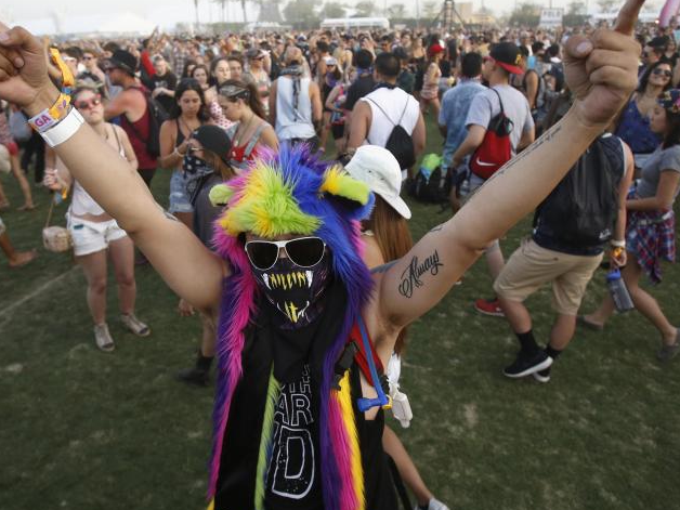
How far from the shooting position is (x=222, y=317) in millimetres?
1661

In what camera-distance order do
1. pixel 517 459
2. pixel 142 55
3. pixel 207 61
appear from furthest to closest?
pixel 207 61 → pixel 142 55 → pixel 517 459

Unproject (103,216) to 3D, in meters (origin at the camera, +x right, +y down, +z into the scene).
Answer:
(-1.95, -0.32, 4.08)

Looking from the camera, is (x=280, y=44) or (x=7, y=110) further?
(x=280, y=44)

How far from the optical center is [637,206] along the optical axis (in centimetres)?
438

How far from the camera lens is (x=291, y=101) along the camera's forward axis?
6368 mm

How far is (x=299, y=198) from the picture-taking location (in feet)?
5.16

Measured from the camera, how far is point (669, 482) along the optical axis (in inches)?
129

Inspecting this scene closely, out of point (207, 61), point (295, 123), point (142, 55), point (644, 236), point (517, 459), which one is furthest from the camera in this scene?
point (207, 61)

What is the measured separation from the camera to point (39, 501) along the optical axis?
3165mm

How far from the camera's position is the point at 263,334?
66.1 inches

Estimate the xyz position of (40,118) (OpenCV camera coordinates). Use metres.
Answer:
(-0.81, -0.37, 1.33)

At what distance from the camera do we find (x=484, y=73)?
17.0ft

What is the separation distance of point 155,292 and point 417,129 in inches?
135

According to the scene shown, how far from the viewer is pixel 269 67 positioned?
12.2 metres

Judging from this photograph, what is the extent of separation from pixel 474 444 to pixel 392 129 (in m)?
2.99

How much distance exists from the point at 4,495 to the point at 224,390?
2603 mm

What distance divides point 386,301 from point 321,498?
0.70m

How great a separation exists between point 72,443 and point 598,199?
412 centimetres

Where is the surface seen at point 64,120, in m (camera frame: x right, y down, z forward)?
(-0.76, -0.37, 1.36)

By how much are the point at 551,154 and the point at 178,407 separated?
3511 mm

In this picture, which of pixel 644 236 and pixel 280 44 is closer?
pixel 644 236
